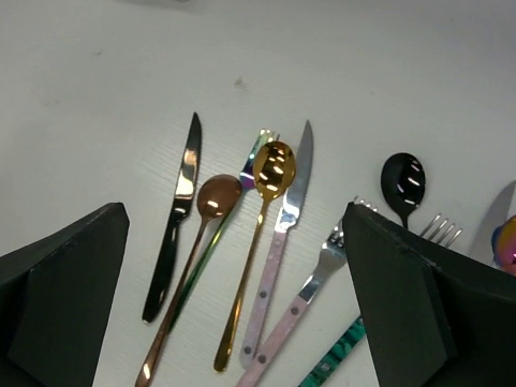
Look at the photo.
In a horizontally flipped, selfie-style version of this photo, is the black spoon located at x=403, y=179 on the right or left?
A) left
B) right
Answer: A
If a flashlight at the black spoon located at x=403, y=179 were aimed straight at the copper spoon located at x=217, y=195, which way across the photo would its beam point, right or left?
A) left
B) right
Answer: A
